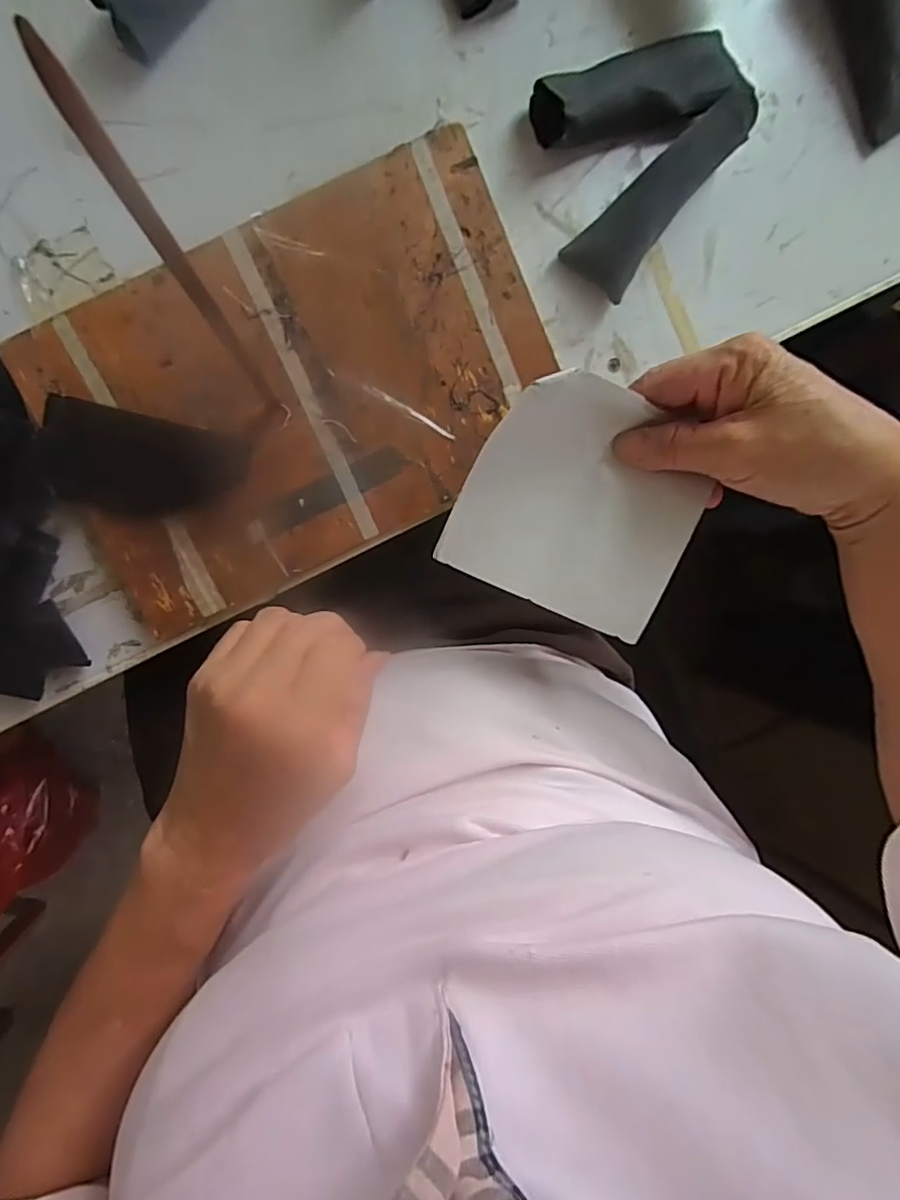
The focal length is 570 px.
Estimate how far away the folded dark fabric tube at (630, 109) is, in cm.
30.2
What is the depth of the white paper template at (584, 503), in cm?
28.5
